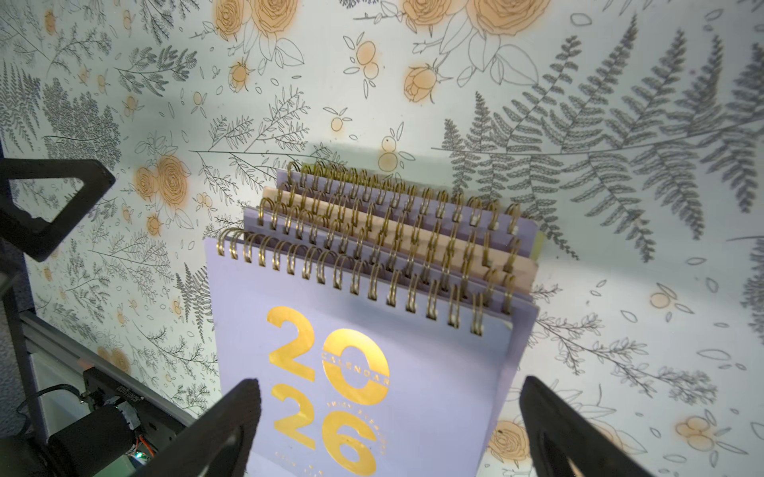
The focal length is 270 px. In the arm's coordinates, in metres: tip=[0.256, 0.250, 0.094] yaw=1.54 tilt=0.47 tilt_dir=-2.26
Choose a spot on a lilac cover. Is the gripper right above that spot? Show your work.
Lilac cover: pixel (433, 414)
Where the gripper would land: (403, 361)
Offset right in the picture ≈ 0.014 m
Offset up in the picture ≈ -0.021 m
Picture right, in the arm's axes = (cos(yaw), sin(yaw)) = (cos(1.54), sin(1.54)) = (0.031, 1.000)
Picture up, in the arm's axes = (-sin(yaw), cos(yaw)) = (-1.000, 0.031)
Move = offset right × picture right + offset up × picture up = 0.014 × (0.031, 1.000) + (-0.021) × (-1.000, 0.031) = (0.021, 0.013) m
New position = tip + move = (0.256, 0.250) + (0.021, 0.013) = (0.277, 0.263) m
Length of the move = √(0.021² + 0.013²) = 0.025 m
Lined up (within 0.02 m)? 0.025 ≥ 0.02, so no
